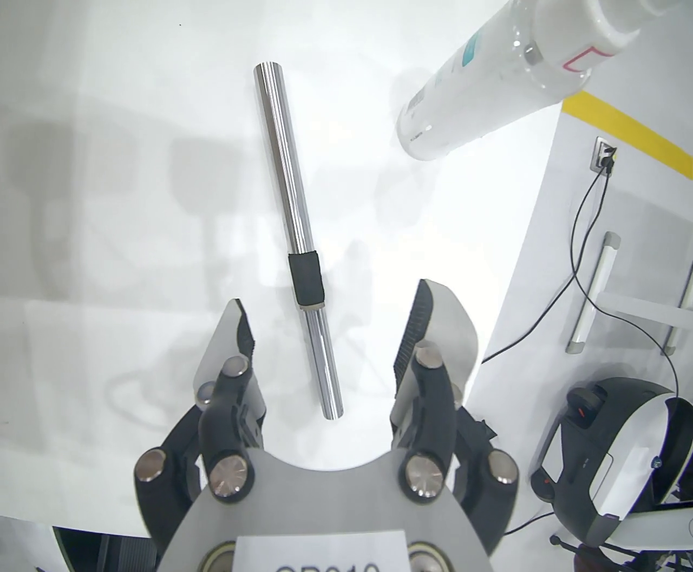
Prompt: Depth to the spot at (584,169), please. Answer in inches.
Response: 35.2in.

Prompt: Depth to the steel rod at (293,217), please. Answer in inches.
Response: 6.6in.

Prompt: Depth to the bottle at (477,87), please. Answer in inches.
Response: 3.9in.

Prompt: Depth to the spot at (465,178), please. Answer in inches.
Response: 7.3in.

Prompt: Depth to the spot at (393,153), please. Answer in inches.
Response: 6.8in.

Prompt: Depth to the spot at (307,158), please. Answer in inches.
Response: 6.5in.

